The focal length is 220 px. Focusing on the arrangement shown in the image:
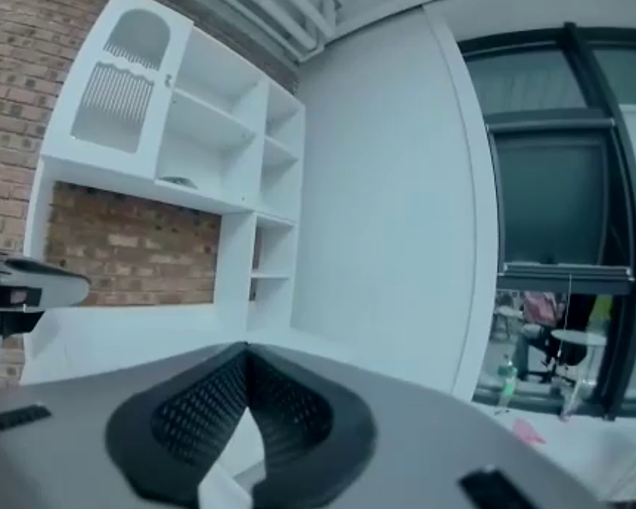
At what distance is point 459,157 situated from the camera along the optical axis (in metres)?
0.953

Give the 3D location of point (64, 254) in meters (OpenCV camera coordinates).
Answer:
(-0.825, 0.019, 0.438)

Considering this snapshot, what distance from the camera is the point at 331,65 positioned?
129.5cm

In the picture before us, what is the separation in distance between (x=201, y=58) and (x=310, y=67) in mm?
1079

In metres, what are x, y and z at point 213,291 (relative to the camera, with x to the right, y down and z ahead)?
(-0.497, 0.187, 0.991)

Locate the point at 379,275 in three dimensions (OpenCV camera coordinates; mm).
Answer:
(305, 102, 1123)

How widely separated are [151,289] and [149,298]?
38 mm

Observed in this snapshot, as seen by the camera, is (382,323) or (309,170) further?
(309,170)

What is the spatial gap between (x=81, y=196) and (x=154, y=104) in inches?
16.78

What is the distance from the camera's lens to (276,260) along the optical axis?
107.1cm

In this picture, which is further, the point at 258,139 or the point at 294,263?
the point at 294,263

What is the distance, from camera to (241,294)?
0.820 meters

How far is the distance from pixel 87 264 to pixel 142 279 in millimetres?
220

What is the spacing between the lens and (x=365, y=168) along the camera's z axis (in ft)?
3.871

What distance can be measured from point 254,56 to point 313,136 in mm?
651

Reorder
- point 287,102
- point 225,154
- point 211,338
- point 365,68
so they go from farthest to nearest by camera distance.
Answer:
1. point 365,68
2. point 287,102
3. point 225,154
4. point 211,338

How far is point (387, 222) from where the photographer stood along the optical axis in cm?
111.7

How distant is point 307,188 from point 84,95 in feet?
3.908

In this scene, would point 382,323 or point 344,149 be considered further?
point 344,149

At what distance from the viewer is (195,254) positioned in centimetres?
89.7

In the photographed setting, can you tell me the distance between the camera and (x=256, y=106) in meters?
0.818

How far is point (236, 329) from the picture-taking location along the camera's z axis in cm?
81.1

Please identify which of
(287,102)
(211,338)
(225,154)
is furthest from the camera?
(287,102)
